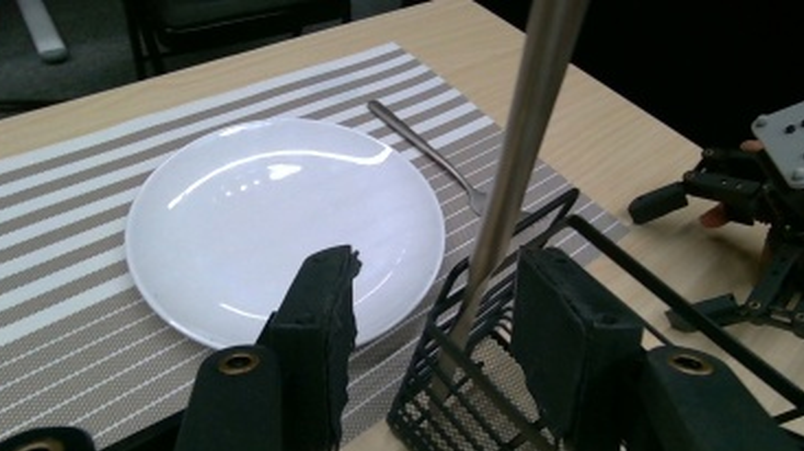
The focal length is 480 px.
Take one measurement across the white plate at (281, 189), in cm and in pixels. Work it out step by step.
Actual size ≈ 19.9 cm
Edge pixels: (125, 237), (443, 227)
Size in the image = sqrt((443 - 125)^2 + (237 - 227)^2) = 318 px
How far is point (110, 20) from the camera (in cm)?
154.8
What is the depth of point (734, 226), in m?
0.385
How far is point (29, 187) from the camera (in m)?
0.322
